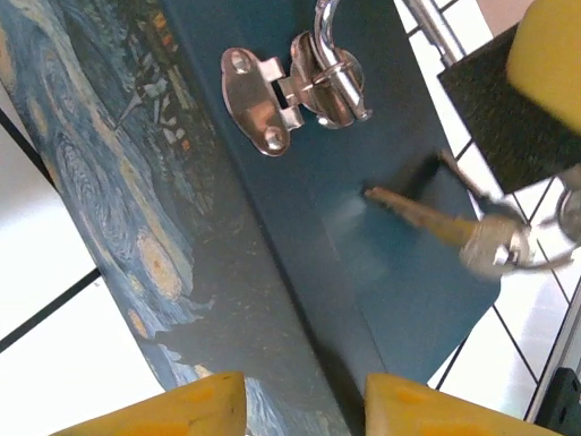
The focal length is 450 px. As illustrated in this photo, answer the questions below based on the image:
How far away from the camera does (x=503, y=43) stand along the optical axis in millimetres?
81

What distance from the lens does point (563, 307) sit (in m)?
0.420

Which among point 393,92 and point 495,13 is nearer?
point 393,92

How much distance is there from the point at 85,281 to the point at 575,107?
18.1 centimetres

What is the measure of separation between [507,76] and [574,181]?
2.3 centimetres

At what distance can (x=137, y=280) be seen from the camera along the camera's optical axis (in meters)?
0.154

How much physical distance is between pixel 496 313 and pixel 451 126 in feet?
0.503

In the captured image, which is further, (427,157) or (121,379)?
(121,379)

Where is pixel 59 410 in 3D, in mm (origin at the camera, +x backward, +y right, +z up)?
(-173, -91, -75)

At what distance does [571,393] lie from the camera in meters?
0.382

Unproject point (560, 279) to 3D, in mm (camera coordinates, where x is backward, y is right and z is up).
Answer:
(-424, 261, -59)

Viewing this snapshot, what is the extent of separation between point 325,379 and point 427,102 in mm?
94

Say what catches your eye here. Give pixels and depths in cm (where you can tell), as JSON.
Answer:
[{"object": "padlock", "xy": [514, 127], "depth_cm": 8.4}, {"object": "key", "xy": [486, 242], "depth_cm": 8.8}, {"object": "swirl-painted box", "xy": [141, 184]}, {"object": "silver hasp", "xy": [276, 93]}, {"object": "tiled counter", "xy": [5, 285], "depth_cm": 17.0}]

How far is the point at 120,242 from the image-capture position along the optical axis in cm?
15.1

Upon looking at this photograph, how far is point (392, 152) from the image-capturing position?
12.6 cm

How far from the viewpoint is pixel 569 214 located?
0.084 meters

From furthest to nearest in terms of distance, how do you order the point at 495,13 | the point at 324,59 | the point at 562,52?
the point at 495,13 > the point at 324,59 > the point at 562,52

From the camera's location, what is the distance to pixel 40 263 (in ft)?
0.584
